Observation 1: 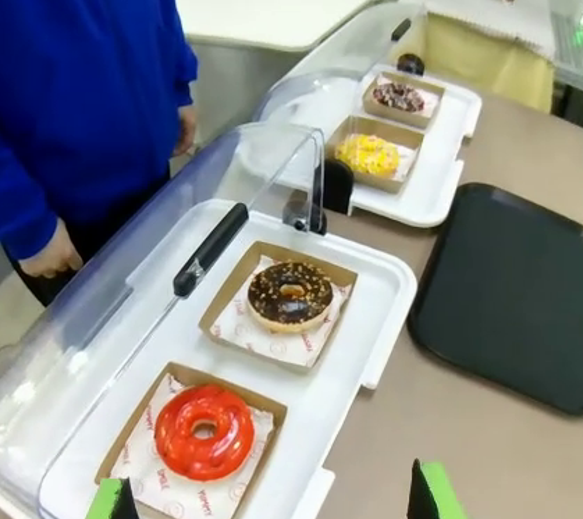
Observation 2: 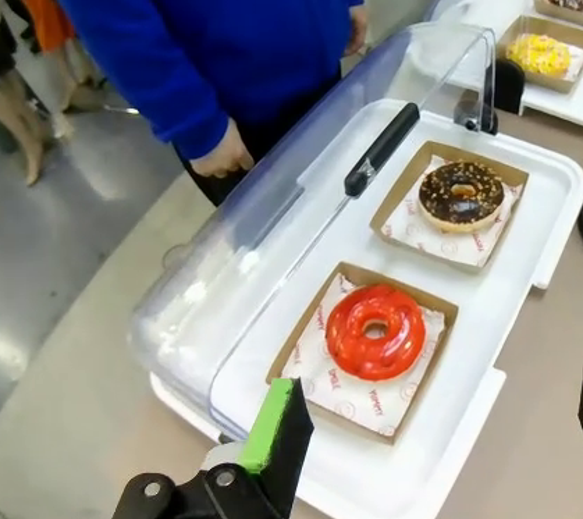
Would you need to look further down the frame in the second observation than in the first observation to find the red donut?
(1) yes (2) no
(2) no
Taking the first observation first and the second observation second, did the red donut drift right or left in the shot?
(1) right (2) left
(1) right
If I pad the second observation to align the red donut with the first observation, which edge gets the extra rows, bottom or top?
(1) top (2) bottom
(1) top
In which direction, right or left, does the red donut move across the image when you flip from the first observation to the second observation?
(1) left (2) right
(2) right
